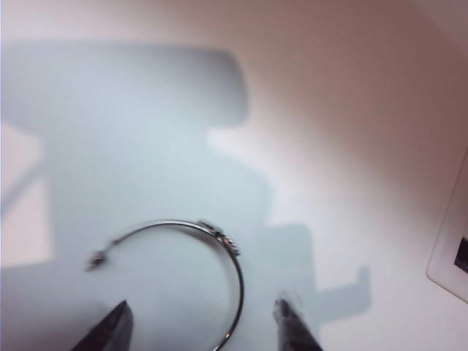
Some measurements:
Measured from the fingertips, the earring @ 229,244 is 3.5 cm away.
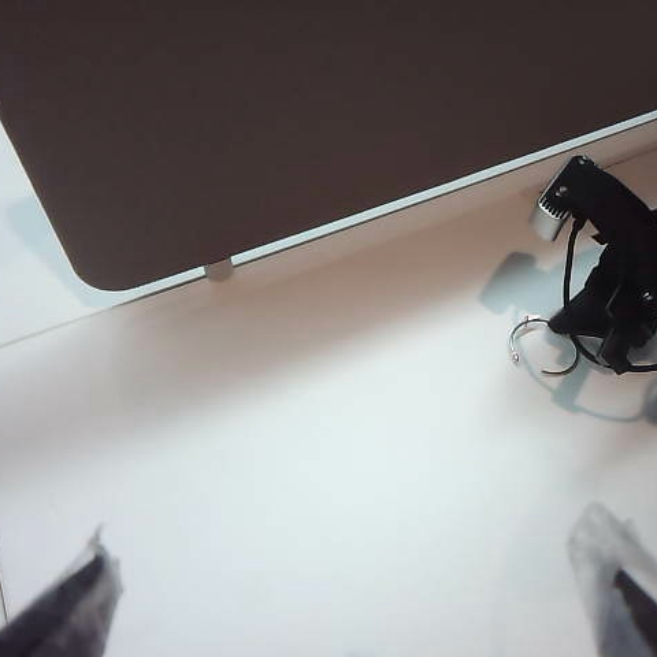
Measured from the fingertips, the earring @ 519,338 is 41.6 cm away.
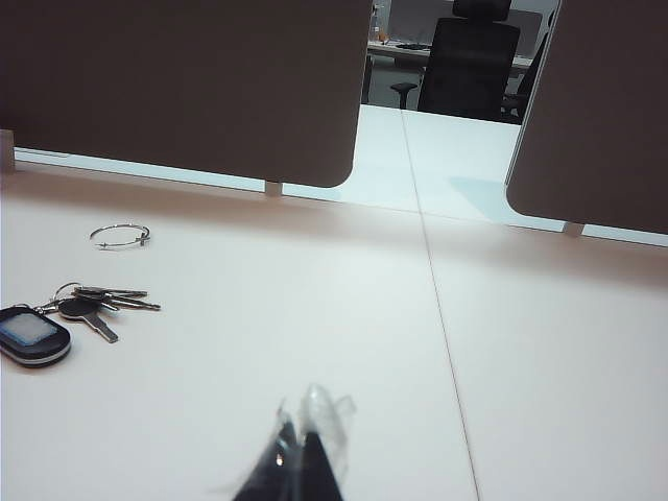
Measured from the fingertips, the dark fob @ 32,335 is 31.6 cm away.
